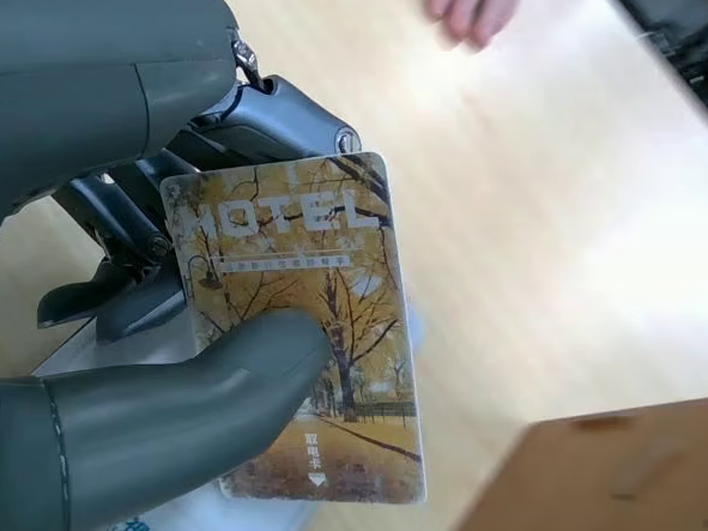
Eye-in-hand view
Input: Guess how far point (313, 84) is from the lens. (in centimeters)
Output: about 27.0 centimeters
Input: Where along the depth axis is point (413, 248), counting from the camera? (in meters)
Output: about 0.264 meters
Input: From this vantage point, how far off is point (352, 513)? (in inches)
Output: about 7.8 inches
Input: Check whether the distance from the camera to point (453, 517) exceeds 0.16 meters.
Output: yes
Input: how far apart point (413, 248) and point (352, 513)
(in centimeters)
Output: about 12.6 centimeters
